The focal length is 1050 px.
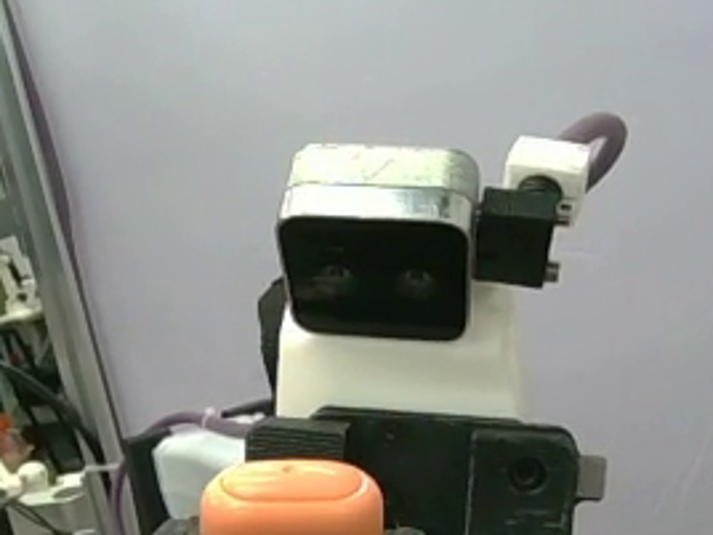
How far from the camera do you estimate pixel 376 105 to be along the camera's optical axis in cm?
76.4

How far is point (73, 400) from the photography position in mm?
848

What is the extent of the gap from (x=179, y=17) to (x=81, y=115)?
0.365ft

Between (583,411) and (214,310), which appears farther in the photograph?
(214,310)

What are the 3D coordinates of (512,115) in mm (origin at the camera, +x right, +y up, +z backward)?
(106, 101, -740)

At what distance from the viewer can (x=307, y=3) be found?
2.515 feet

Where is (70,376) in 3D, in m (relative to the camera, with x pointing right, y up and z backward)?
(-0.234, -0.089, -0.844)

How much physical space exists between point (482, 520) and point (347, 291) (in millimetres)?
60

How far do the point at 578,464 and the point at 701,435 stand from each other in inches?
22.16

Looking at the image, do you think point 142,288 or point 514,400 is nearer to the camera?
point 514,400

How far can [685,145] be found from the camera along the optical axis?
71.5cm

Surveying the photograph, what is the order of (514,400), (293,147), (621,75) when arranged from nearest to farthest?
(514,400)
(621,75)
(293,147)

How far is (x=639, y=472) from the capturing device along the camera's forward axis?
756mm

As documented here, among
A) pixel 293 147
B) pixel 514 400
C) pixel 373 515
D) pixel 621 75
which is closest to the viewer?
pixel 373 515

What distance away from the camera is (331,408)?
9.66 inches

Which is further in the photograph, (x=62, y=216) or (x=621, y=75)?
(x=62, y=216)

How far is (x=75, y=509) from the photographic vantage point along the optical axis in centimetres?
88.6

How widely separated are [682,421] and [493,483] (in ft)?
1.856

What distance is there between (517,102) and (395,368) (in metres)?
0.516

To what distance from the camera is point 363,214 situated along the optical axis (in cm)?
22.2

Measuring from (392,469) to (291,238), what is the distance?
0.185ft

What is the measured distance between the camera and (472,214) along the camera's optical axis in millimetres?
226

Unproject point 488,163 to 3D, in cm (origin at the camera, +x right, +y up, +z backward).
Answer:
(9.1, 7.0, -74.8)
